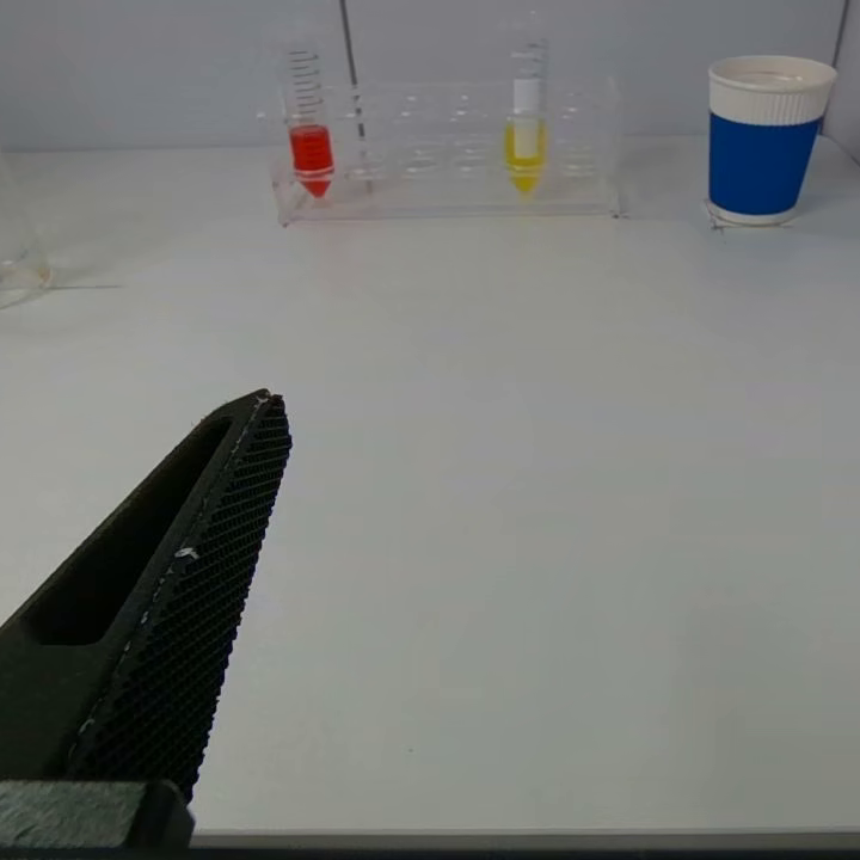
* **grip width for the blue paper cup:** 0.063 meters
* **the blue paper cup real-world length:** 0.108 meters
